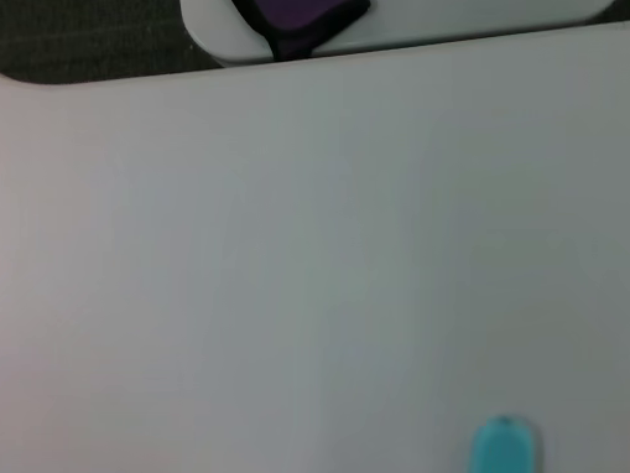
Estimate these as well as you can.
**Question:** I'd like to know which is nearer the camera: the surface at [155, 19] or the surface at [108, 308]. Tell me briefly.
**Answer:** The surface at [108, 308] sits closer.

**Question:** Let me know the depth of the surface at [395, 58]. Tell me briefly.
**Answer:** Close to 18.6 cm.

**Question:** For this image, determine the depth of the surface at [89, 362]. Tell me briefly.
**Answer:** It's about 19.7 cm away.

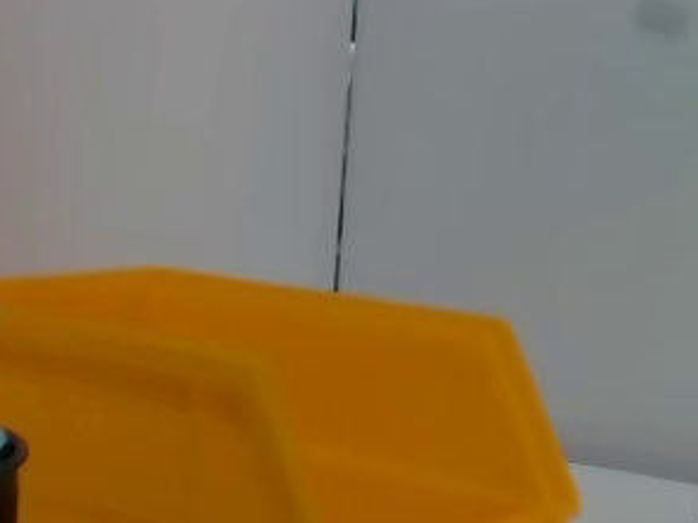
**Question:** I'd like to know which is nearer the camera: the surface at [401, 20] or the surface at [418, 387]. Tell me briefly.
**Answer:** The surface at [418, 387] sits closer.

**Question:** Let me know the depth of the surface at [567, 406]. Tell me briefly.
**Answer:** Close to 87.7 cm.

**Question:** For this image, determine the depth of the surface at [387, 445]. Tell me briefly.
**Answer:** It's about 55.9 cm away.

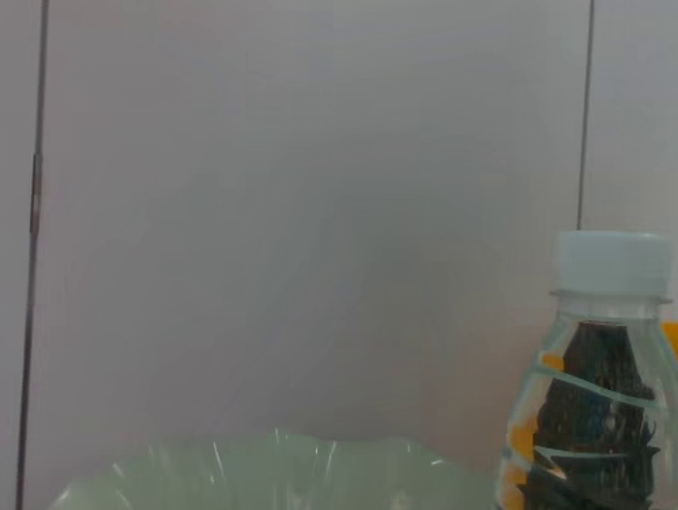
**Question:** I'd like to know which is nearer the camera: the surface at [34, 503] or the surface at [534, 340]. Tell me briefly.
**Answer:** The surface at [34, 503] sits closer.

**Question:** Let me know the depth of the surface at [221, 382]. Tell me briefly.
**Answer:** Close to 51.9 cm.

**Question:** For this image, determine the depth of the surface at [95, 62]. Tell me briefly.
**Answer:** It's about 47.5 cm away.

